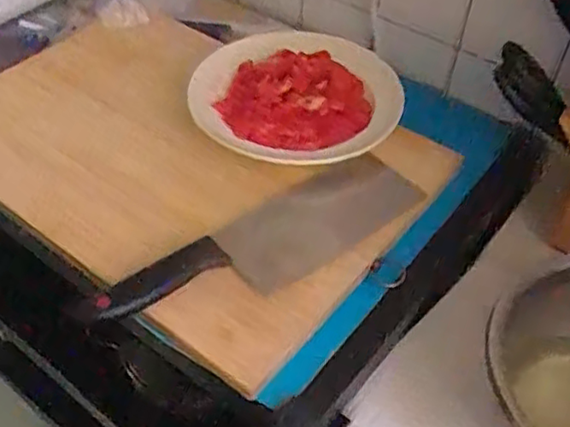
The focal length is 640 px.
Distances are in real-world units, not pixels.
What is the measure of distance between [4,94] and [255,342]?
1.254ft

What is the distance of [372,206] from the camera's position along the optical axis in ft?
1.744

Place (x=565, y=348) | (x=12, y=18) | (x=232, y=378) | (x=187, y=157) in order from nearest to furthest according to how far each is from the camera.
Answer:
(x=232, y=378) → (x=565, y=348) → (x=187, y=157) → (x=12, y=18)

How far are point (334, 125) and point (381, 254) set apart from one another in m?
0.136

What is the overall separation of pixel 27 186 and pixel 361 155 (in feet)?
0.972

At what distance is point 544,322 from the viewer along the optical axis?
0.523m

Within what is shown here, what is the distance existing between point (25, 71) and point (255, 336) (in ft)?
1.323

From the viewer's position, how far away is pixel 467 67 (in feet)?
2.195

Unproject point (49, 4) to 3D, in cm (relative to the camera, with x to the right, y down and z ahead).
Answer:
(-29.0, -25.6, 78.2)

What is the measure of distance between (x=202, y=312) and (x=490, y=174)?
13.29 inches

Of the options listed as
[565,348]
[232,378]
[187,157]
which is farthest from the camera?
[187,157]

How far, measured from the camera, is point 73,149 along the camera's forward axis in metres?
0.592

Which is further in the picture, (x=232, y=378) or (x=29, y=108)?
(x=29, y=108)

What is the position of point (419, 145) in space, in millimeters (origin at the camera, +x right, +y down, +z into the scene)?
(129, -65, 623)

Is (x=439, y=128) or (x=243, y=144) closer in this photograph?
(x=243, y=144)

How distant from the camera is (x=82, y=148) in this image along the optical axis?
23.37 inches

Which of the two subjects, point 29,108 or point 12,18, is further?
point 12,18

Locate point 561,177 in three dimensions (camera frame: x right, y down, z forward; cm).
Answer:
(25.8, -3.4, 61.1)

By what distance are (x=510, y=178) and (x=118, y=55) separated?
42.6cm

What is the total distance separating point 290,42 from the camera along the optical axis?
26.06 inches

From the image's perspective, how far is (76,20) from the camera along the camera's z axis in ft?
2.525

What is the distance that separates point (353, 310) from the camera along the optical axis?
49.8cm

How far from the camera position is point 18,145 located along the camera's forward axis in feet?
1.922
